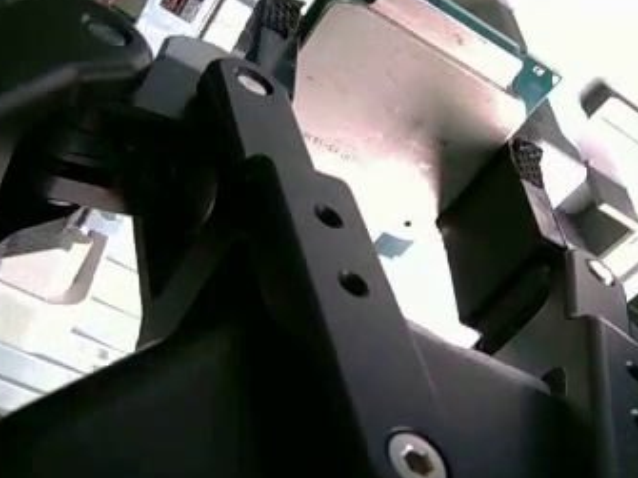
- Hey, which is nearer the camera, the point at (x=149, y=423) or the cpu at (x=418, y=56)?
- The point at (x=149, y=423)
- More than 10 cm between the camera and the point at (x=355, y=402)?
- No
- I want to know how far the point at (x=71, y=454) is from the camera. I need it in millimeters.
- Roughly 62 mm
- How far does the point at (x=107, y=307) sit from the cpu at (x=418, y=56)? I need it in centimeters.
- Roughly 36.5 cm
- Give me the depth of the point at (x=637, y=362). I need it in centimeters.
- Roughly 10.4 cm
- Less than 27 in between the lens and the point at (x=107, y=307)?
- Yes
